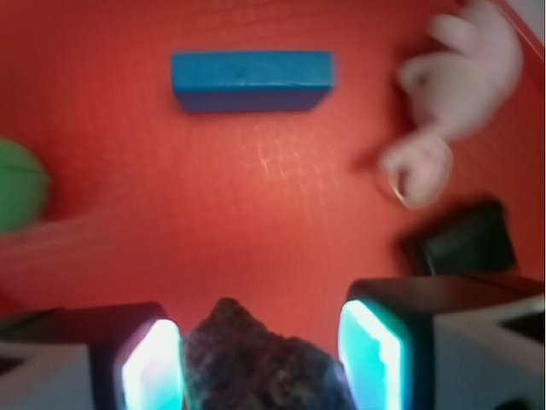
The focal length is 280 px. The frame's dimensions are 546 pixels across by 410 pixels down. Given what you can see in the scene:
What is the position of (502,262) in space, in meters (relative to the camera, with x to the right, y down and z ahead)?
(0.115, 0.025, 0.123)

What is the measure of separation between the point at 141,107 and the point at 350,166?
0.338 feet

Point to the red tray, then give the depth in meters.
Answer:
[255,213], 0.136 meters

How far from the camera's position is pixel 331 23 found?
5.06 inches

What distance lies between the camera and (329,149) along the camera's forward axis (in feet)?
0.443

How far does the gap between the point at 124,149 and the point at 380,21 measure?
137 mm

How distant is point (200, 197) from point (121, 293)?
6.2cm

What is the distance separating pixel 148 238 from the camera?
0.135 m

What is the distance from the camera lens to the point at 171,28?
0.125 metres

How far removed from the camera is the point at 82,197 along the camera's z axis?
13.2cm

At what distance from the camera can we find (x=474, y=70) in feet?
0.338

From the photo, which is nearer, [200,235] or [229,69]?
[229,69]

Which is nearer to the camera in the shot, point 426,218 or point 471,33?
point 471,33

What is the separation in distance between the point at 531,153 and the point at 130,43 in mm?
216

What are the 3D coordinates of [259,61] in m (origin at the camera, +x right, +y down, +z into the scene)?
(0.000, -0.055, 0.102)

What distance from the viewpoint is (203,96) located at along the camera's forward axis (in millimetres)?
108

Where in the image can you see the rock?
(255, 360)

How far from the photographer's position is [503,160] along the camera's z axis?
140 millimetres
